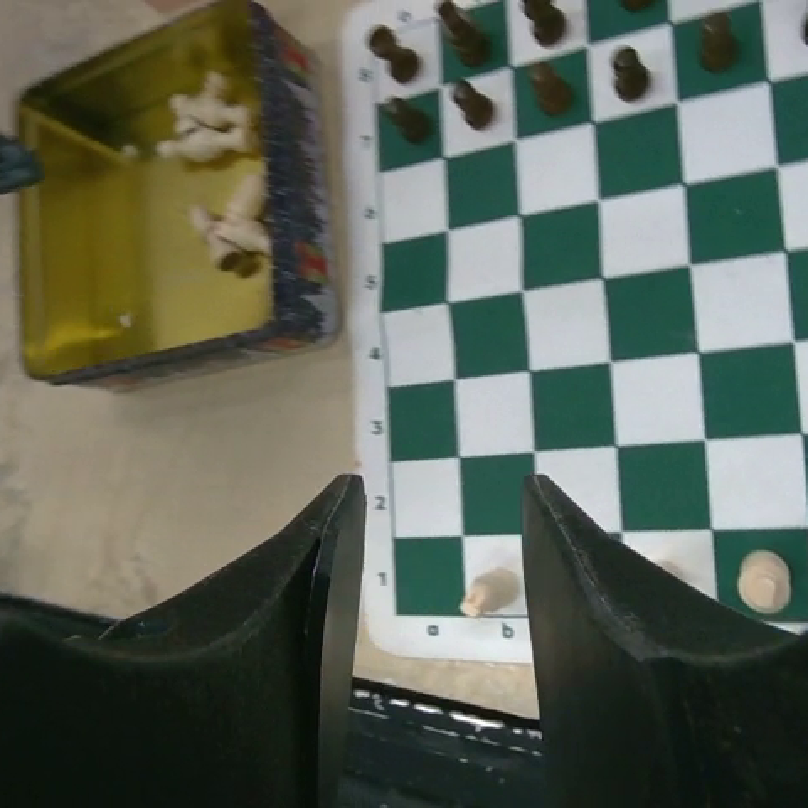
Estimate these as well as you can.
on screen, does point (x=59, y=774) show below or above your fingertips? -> Below.
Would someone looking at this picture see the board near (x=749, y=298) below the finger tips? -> No.
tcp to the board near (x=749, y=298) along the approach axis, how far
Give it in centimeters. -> Around 14.3 centimeters.
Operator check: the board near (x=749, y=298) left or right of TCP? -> Right.
